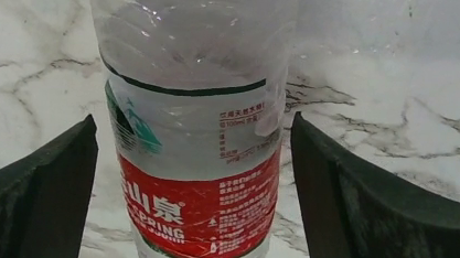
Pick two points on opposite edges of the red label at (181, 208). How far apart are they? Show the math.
Real size ~ 5.2 cm
Opposite edges: (128, 210), (275, 205)
Size in pixels = sqrt((275 - 128)**2 + (210 - 205)**2) = 147 px
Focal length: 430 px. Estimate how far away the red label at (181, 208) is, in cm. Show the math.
Distance from the camera = focal length * real size / size in pixels = 430 * 5.2 / 147 = 15.2 cm
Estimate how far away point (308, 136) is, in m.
0.124
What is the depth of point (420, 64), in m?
0.177
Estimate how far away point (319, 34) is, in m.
0.174
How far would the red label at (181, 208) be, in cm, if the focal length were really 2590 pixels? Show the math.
Distance from the camera = focal length * real size / size in pixels = 2590 * 5.2 / 147 = 91.6 cm
